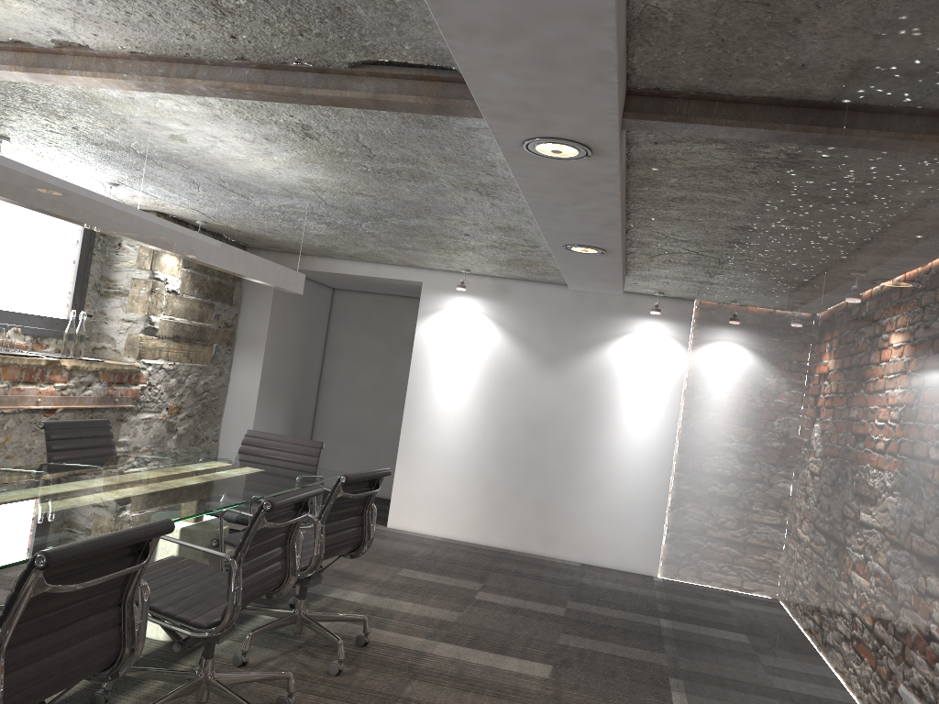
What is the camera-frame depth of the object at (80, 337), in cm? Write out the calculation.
Edge pixels: (83, 311), (78, 358)
Physical size across the view ~ 30.1 cm
Size in the image = sqrt((83 - 78)**2 + (358 - 311)**2) = 47 px
Focal length ~ 810 px
Distance = focal length * physical size / size in the image = 810 * 30.1 / 47 = 518.7 cm
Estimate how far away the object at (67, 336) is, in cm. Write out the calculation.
Edge pixels: (73, 309), (65, 357)
Physical size across the view ~ 30.5 cm
Size in the image = sqrt((73 - 65)**2 + (357 - 309)**2) = 49 px
Distance = focal length * physical size / size in the image = 810 * 30.5 / 49 = 504.2 cm
